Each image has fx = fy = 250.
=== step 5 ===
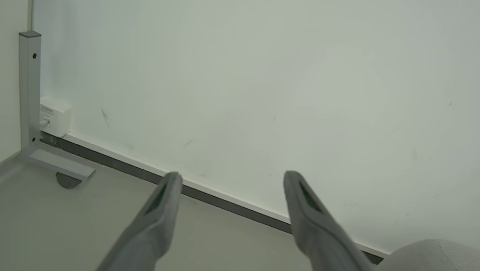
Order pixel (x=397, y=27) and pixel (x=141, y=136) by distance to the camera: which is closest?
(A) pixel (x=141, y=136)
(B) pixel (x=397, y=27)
B
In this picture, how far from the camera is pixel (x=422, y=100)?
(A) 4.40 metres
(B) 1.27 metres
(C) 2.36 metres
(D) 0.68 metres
D
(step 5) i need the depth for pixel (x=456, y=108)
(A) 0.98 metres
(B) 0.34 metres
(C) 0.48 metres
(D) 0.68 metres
D
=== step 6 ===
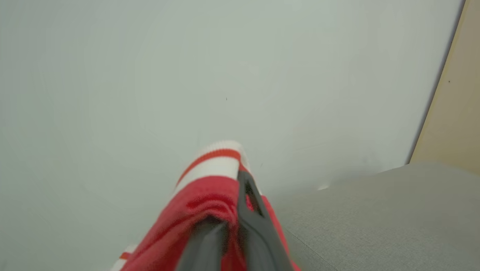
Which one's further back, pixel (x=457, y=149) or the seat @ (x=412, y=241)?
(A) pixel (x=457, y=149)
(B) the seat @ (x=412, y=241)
A
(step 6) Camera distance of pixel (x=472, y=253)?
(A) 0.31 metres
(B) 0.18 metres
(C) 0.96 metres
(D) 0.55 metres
D
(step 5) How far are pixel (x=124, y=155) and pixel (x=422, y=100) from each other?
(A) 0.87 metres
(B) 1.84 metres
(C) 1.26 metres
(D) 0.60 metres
A
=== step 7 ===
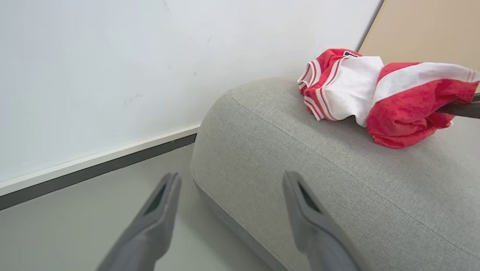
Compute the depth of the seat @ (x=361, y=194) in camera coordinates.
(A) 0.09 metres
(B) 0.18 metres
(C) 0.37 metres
C
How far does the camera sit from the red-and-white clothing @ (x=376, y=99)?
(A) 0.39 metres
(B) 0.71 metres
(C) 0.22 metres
A
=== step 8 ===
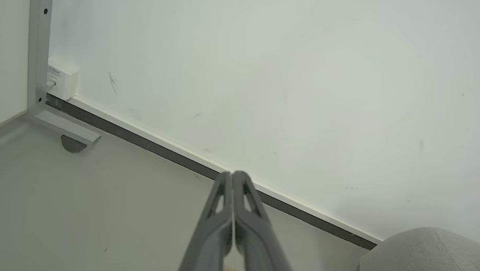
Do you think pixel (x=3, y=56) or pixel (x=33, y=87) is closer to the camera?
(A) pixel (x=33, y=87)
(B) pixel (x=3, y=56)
B
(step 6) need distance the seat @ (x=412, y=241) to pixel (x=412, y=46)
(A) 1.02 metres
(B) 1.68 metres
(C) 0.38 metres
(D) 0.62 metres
A
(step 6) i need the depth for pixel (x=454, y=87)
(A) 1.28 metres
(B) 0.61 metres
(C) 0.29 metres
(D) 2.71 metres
A
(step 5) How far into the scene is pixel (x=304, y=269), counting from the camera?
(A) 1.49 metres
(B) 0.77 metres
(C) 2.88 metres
B
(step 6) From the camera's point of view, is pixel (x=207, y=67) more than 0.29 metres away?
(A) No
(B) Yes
B
